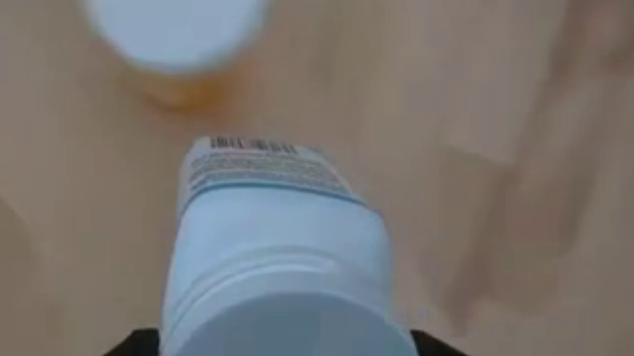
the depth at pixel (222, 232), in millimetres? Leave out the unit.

106

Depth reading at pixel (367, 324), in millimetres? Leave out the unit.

89

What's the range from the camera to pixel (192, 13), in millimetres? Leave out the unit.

163

